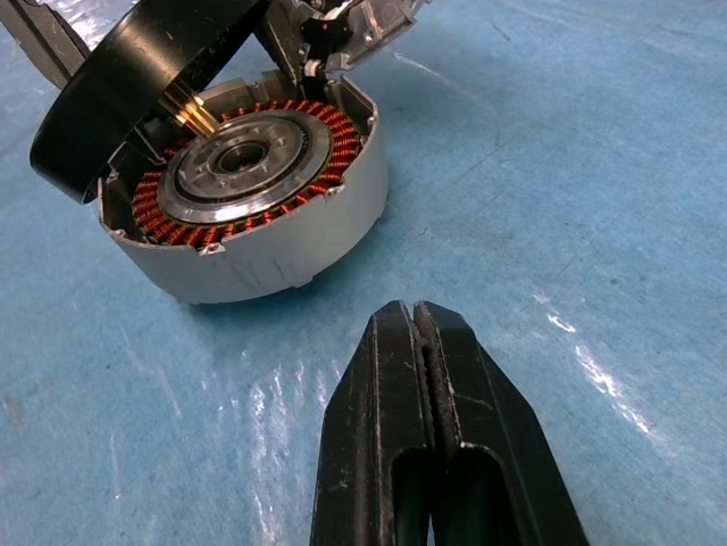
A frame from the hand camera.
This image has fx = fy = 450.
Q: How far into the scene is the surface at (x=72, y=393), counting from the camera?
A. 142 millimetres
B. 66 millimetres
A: A
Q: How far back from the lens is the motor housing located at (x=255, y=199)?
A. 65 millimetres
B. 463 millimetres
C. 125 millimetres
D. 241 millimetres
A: C
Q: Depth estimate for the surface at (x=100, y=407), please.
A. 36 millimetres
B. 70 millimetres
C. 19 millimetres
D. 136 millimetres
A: D
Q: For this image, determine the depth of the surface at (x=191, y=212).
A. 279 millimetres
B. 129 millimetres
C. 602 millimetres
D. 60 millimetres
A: B
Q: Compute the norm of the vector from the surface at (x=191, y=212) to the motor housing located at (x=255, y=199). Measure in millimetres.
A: 20 millimetres
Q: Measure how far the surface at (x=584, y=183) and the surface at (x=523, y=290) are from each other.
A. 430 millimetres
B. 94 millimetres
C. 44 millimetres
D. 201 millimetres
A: C
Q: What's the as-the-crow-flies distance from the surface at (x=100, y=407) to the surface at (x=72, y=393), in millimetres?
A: 14 millimetres
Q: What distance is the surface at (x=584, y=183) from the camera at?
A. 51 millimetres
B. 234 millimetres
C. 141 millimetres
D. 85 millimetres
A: C
